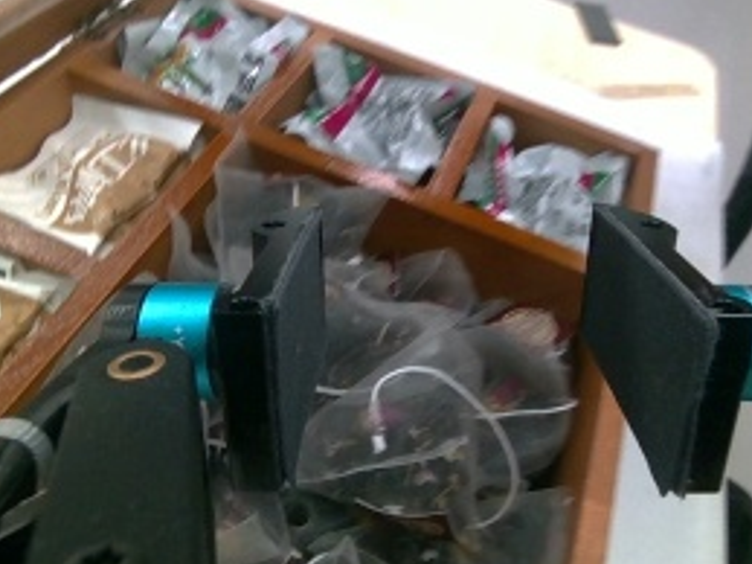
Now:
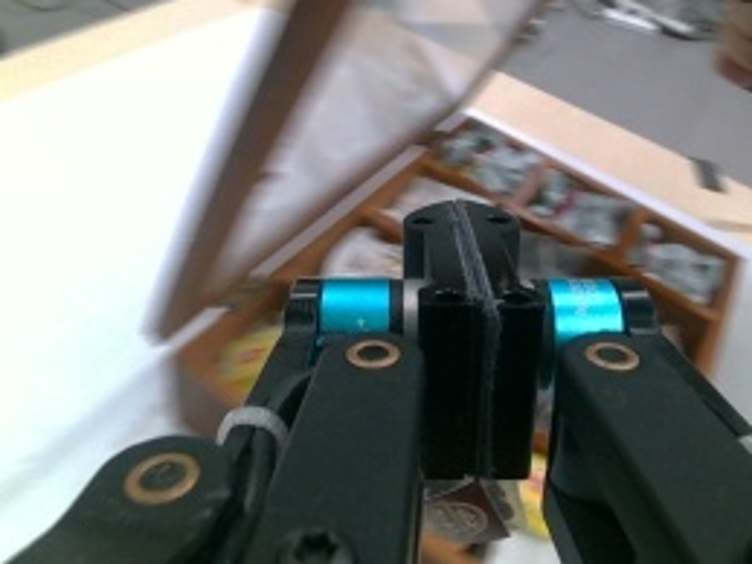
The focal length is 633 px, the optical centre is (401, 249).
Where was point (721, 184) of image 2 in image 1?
[616, 34]
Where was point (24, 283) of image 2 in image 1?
out of view
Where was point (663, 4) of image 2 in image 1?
out of view
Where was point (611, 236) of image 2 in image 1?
[432, 151]
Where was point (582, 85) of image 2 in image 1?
out of view
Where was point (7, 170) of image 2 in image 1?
out of view
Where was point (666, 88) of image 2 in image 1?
out of view
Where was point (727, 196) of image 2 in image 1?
[624, 49]
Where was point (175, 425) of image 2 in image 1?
out of view
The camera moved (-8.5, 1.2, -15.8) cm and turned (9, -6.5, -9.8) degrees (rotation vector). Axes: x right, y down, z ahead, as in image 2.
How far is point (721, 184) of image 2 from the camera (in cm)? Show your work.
In image 1: (616, 34)
Lens distortion: small
Without the rotation = (616, 34) rotated by (-9, 6.5, 9.8) degrees = (716, 178)
Shift in y = 178 - 184 = -6 px, too small to triangulate
Depth by eye ≈ 56.4 cm
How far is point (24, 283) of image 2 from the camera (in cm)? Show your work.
In image 1: out of view, so can't triangulate
Depth by eye ≈ 32.0 cm
